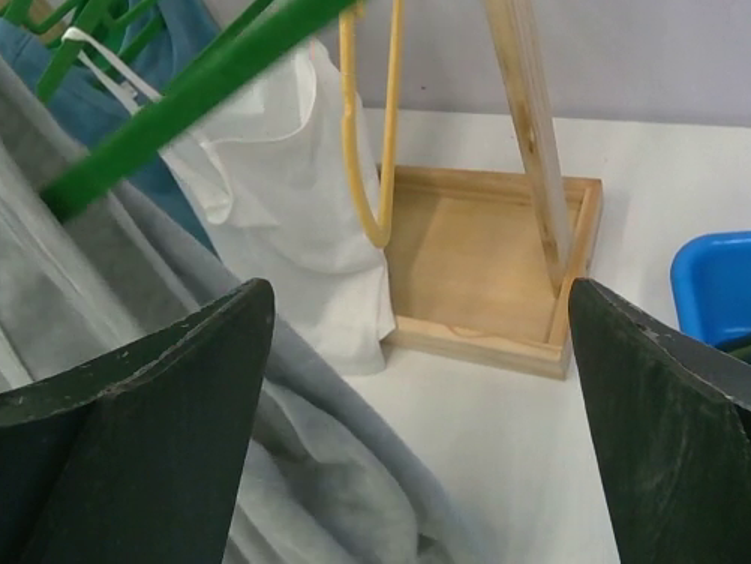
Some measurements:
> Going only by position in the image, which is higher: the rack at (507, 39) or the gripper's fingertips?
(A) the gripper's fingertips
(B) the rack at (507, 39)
B
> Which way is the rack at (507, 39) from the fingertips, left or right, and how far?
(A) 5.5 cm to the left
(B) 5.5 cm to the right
B
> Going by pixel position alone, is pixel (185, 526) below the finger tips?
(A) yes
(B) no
A
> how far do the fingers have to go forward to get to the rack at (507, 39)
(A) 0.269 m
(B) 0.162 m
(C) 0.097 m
A
